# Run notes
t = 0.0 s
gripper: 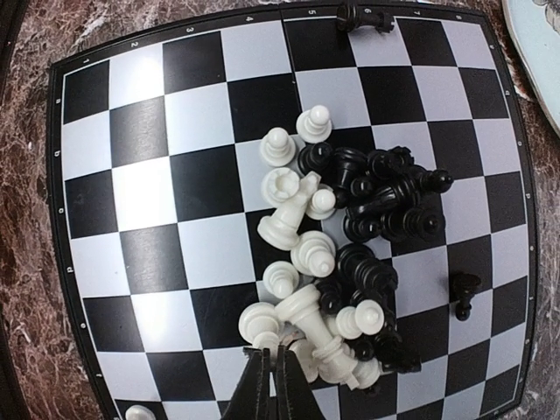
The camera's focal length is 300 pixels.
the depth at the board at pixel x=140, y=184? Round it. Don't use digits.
Thirteen centimetres.
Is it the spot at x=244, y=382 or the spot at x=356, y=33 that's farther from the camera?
The spot at x=356, y=33.
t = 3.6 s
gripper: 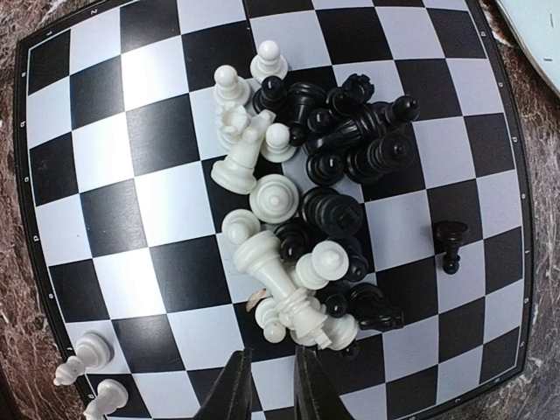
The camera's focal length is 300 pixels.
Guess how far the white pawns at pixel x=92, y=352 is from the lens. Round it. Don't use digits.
Twelve centimetres.
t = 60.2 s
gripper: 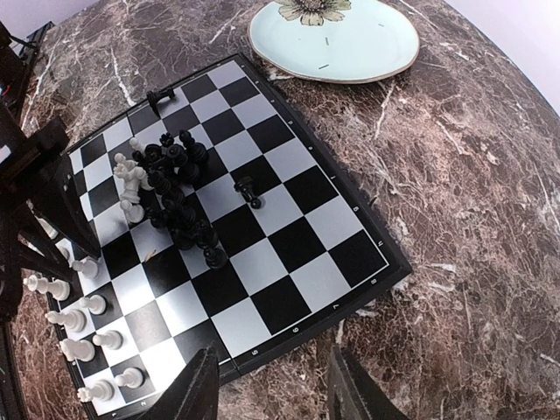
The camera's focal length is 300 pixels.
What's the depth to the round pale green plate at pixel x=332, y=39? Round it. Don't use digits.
Thirty-one centimetres.
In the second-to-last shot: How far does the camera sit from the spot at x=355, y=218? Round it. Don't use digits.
Eight centimetres.
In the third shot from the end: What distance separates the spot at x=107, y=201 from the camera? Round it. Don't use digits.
Thirteen centimetres.
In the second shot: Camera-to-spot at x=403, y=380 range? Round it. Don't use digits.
Thirteen centimetres.
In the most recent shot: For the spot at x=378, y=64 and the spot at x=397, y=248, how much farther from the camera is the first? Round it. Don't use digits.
Eight centimetres.
